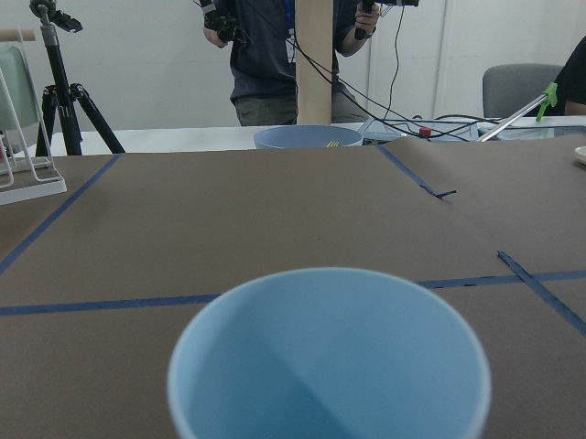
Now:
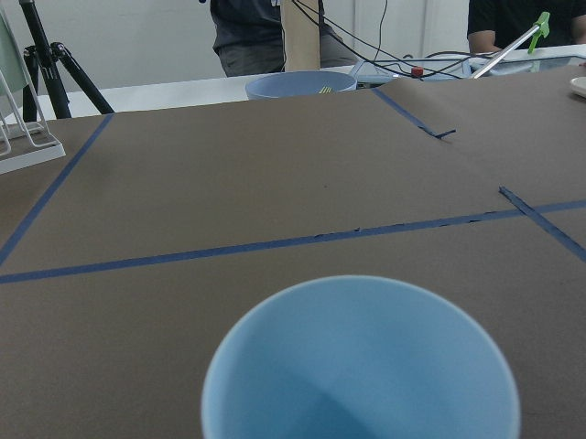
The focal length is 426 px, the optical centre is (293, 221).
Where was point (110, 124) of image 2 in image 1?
[116, 164]
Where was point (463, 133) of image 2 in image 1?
[464, 195]
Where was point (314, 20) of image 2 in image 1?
[327, 78]
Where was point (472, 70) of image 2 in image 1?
[480, 134]
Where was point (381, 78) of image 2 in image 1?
[388, 136]
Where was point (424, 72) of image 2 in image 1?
[432, 133]
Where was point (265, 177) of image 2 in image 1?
[260, 226]
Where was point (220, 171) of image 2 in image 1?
[216, 216]
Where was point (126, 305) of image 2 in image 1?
[96, 351]
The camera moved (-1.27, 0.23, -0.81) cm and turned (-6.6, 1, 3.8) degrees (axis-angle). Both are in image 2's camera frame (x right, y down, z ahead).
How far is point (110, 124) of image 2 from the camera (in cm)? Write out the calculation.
In image 1: (116, 164)
Lens distortion: small
With the camera's turn undone = (116, 164) rotated by (6.6, -1, -3.8) degrees = (98, 125)
Shift in x = 98 - 110 = -12 px
Pixels from centre = 98 - 293 = -195 px
Depth = (focal length * move right - pixels from centre * move ahead) / shift = (426 * (-1.27) - (-195) * (-0.81)) / (-12) = (-541.02 - 157.95) / (-12) = -698.97 / (-12) = 58.2 cm
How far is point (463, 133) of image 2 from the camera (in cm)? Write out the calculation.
In image 1: (464, 195)
Lens distortion: small
With the camera's turn undone = (464, 195) rotated by (6.6, -1, -3.8) degrees = (454, 134)
Shift in x = 454 - 463 = -9 px, too small to triangulate
Estimated depth ≈ 47.5 cm
